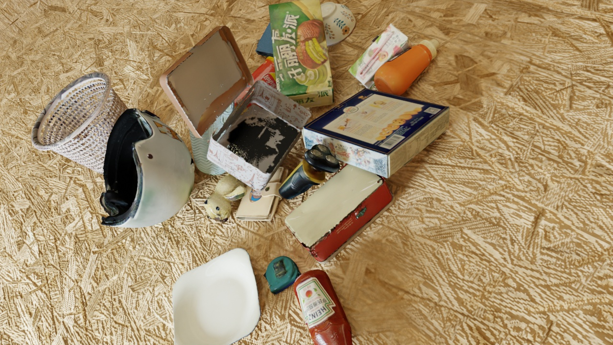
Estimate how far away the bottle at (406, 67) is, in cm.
84.0
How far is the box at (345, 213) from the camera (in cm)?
71.4
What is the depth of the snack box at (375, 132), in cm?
75.2
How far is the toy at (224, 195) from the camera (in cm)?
85.8
